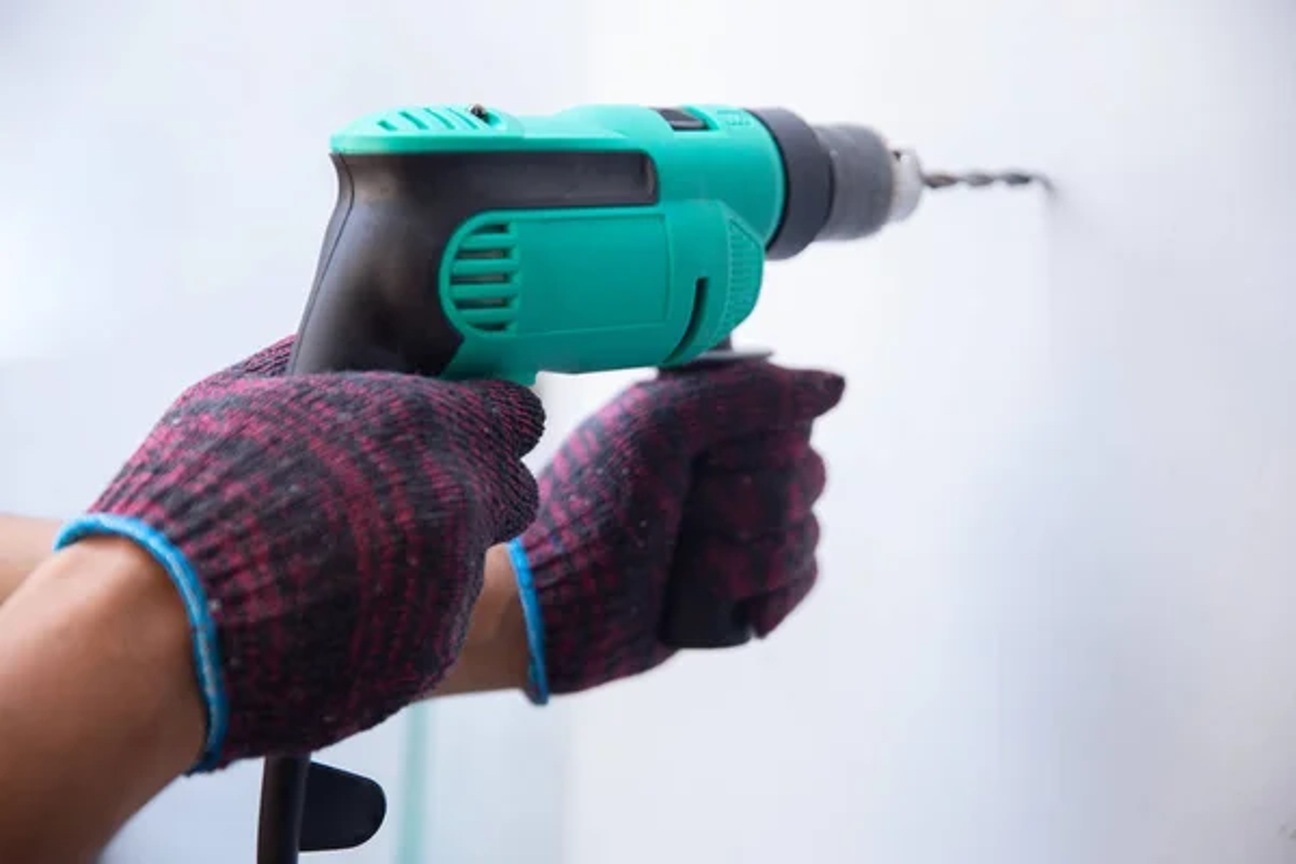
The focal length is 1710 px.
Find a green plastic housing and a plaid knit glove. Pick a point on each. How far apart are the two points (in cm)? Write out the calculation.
Green plastic housing: pixel (601, 249), depth ≈ 67.3 cm
Plaid knit glove: pixel (322, 536), depth ≈ 54.4 cm
Difference across the image ≈ 13.5 cm
Depth difference = 67.3 − 54.4 = 12.9 cm
Straight-line distance = √(difference across the image² + depth difference²) = √(13.5² + 12.9²) = 18.7 cm
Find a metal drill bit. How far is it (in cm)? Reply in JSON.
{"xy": [981, 178], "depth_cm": 80.5}
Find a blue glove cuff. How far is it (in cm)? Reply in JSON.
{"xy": [191, 610], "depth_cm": 52.0}
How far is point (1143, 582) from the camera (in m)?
0.763
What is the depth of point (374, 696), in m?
0.560
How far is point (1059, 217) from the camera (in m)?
0.791
